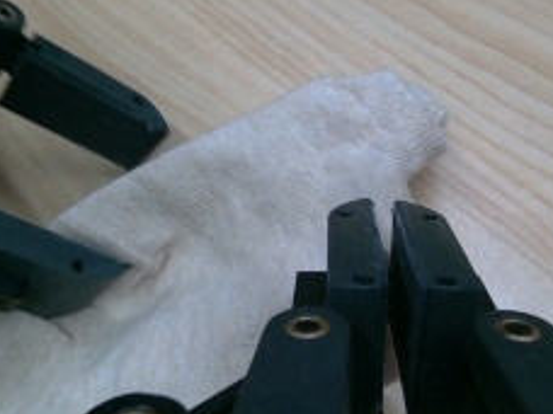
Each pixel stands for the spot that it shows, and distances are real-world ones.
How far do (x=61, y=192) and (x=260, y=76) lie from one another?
7.5cm

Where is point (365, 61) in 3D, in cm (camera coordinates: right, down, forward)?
(3.2, -5.2, 18.7)

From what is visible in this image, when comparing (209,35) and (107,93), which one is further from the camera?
(209,35)

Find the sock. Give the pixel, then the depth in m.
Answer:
[226,238], 0.123 m

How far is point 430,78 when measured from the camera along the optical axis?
0.178m

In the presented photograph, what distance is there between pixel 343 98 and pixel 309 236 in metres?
0.038

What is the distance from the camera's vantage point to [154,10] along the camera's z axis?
221 millimetres

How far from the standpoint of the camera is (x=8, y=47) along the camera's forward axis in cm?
14.6

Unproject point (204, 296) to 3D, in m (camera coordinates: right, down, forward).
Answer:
(-0.015, 0.019, 0.115)

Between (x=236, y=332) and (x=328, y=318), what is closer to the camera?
(x=328, y=318)

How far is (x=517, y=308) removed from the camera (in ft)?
0.409

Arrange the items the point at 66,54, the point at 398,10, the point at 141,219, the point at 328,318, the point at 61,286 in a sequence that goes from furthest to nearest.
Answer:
the point at 398,10 → the point at 66,54 → the point at 141,219 → the point at 61,286 → the point at 328,318

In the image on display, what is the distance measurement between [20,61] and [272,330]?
11.7cm

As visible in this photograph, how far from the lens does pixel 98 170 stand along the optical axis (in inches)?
6.78

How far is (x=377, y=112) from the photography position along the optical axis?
0.131 m

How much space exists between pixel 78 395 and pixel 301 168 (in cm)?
6.7

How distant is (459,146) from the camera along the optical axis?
15.8 cm

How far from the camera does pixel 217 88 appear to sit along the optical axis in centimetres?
18.8
